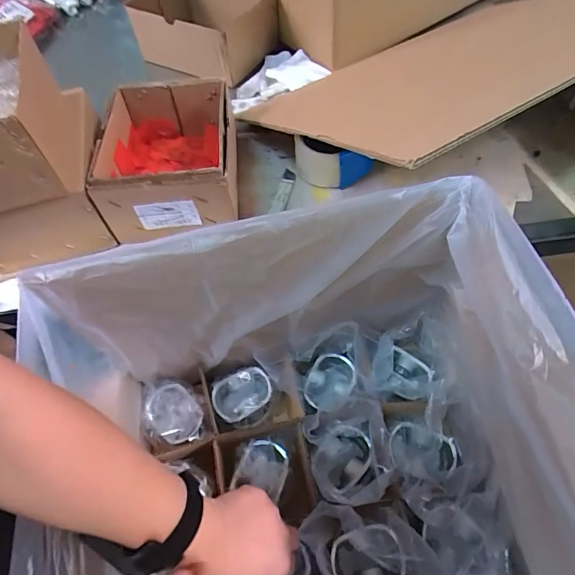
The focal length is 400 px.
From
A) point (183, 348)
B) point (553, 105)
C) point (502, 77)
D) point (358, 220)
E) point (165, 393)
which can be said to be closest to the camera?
point (358, 220)

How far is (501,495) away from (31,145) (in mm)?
542

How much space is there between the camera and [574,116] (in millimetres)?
560

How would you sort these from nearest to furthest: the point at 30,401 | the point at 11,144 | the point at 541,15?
the point at 30,401
the point at 11,144
the point at 541,15

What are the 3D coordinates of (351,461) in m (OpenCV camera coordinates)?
(0.075, 0.204, 0.469)

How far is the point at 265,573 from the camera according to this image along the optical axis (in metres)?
0.346

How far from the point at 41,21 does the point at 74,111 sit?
504 millimetres

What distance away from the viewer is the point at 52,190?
1.334 ft

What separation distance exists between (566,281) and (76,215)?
787mm

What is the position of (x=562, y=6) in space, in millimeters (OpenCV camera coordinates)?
(442, -452, 643)

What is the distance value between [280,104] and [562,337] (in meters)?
0.546

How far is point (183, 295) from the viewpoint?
0.363 meters

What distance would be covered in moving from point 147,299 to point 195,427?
0.209m

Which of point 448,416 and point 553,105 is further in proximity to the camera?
point 553,105

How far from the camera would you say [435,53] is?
2.179ft

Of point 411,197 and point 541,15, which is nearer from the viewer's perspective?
point 411,197

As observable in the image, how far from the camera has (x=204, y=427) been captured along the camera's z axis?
0.491 meters

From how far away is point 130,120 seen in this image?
543 mm

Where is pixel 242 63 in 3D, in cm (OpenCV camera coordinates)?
(-8.5, -42.6, 75.9)

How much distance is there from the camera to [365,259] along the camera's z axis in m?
0.369

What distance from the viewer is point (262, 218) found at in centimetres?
31.9

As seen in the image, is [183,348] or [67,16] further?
[67,16]

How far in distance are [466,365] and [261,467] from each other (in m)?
0.251
